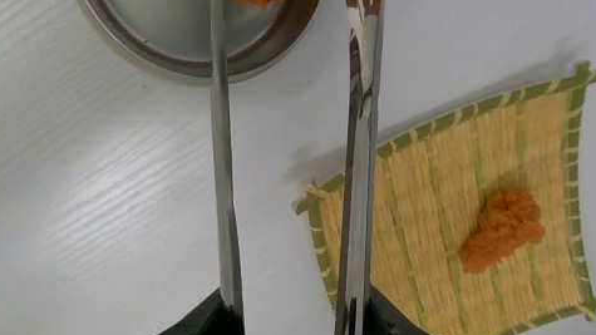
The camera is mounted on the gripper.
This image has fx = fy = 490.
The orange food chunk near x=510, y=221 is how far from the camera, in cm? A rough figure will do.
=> It's about 33 cm away.
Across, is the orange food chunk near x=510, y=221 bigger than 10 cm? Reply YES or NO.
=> NO.
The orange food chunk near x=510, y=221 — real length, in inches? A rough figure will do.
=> I'd put the orange food chunk near x=510, y=221 at 2 in.
